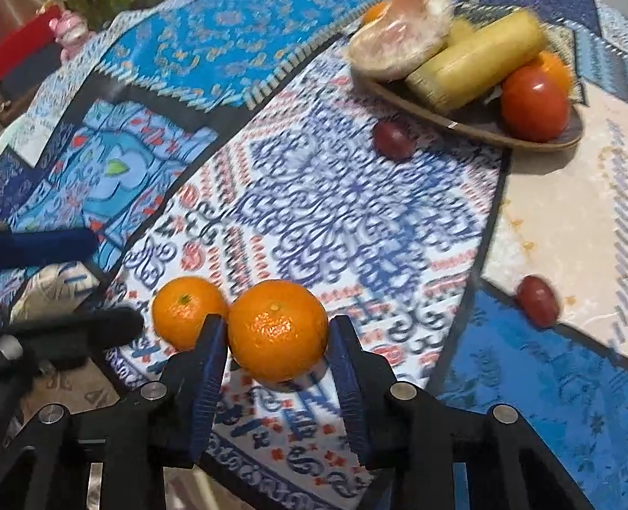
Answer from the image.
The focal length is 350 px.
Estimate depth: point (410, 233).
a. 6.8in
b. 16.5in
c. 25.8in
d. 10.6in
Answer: a
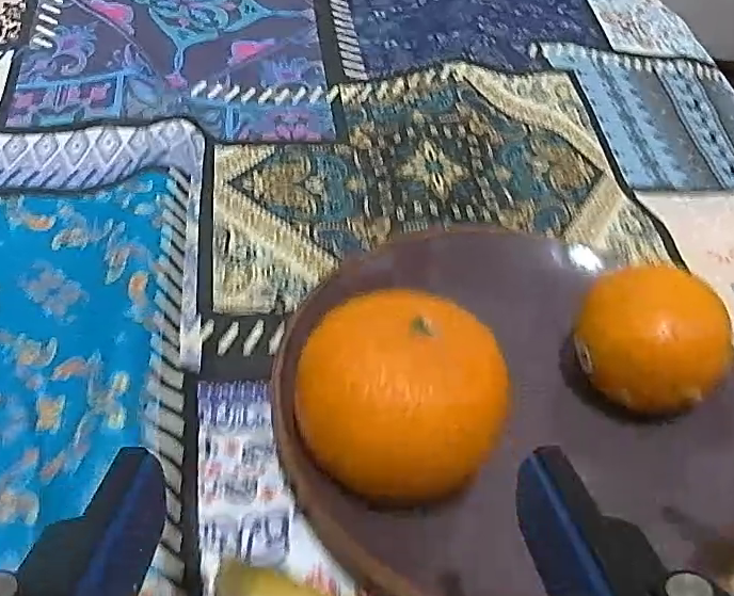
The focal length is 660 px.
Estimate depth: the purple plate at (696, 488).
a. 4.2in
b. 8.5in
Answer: b
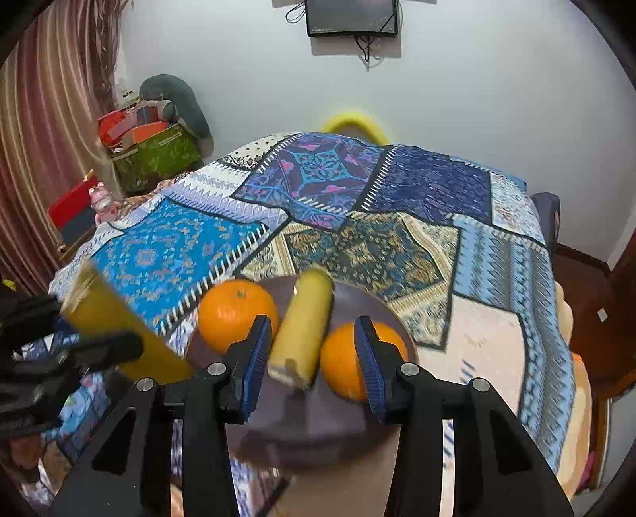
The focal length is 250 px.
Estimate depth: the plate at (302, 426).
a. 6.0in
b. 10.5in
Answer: a
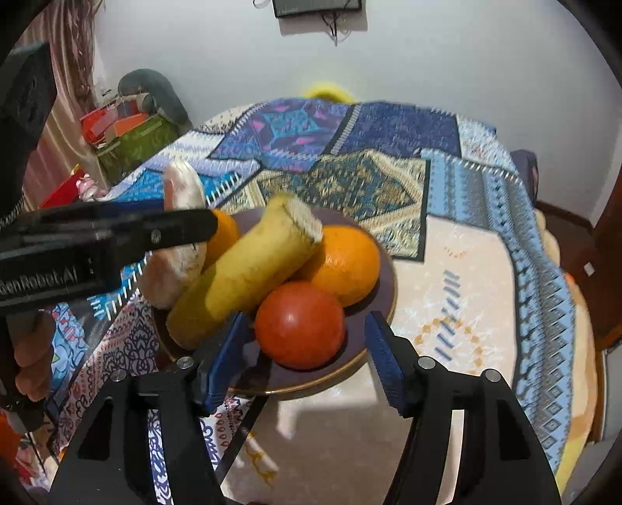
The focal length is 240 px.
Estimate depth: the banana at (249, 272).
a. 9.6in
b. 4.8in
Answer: b
